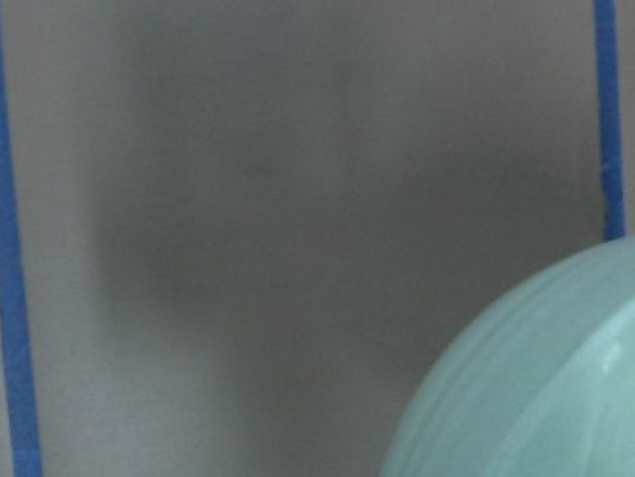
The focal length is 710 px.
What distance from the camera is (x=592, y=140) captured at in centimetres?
29.8

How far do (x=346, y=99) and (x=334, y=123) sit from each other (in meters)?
0.011

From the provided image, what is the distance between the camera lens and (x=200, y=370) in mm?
269

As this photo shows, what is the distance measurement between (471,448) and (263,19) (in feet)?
0.673

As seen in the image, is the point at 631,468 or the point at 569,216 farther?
the point at 569,216

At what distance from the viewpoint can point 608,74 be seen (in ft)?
0.984

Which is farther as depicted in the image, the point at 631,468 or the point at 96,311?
the point at 96,311

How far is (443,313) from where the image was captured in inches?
11.28

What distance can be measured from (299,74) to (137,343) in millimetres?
119

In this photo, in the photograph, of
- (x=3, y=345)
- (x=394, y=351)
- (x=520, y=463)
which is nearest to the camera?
(x=520, y=463)

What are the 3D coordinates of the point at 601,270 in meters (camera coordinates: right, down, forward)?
(0.051, 0.006, 0.128)

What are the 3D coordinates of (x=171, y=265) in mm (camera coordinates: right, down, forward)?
(-55, 10, 268)

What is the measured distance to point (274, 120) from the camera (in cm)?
27.6

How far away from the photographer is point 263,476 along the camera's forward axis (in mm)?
272

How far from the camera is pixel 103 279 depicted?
0.263 metres

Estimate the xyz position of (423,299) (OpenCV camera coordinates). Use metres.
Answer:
(0.043, 0.024, 0.285)

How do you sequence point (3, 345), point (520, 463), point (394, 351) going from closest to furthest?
1. point (520, 463)
2. point (3, 345)
3. point (394, 351)

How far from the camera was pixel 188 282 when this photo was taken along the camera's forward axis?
0.881 feet

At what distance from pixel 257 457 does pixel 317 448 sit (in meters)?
0.024

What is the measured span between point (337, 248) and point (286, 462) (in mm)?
86

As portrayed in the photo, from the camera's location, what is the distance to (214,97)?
27.2 cm

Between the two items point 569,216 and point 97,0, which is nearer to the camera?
point 97,0

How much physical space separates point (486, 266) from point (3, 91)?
19.4cm
